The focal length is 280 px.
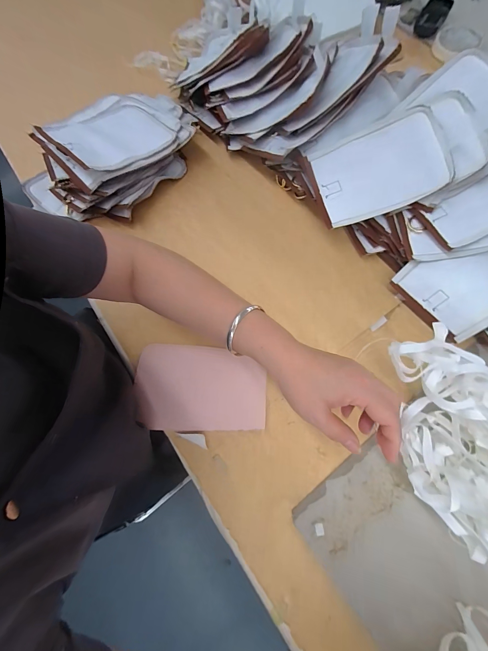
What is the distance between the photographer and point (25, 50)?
1.095m

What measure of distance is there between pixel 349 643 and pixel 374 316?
14.98 inches

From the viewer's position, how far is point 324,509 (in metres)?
0.337

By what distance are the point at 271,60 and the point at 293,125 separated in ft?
0.418

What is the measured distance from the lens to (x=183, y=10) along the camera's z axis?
0.797 meters

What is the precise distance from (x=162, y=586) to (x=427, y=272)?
3.872 ft

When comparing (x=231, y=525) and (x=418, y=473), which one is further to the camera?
(x=231, y=525)

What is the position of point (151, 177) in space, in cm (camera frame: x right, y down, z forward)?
(-15.7, -25.1, 47.8)

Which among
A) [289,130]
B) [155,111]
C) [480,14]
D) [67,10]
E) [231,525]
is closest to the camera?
[231,525]

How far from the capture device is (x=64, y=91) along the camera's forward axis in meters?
1.112

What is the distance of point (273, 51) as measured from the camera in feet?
1.546

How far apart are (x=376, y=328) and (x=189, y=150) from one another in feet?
1.527

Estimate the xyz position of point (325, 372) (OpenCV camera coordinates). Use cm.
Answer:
(7.2, 4.1, 24.8)

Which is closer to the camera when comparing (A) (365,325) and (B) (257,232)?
(A) (365,325)

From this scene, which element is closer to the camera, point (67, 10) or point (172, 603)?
point (172, 603)

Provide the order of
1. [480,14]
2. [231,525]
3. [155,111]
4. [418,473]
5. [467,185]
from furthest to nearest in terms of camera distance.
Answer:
[480,14]
[155,111]
[467,185]
[231,525]
[418,473]

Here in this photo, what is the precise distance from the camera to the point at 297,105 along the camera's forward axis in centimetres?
43.3

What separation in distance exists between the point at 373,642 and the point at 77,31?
174.3 cm

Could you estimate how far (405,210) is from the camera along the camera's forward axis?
1.354 feet

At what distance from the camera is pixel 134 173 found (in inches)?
17.97

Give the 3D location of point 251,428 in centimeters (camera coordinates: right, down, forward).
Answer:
(1.0, 13.2, 36.1)

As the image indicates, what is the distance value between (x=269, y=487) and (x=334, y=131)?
1.704 feet

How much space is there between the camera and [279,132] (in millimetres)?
461
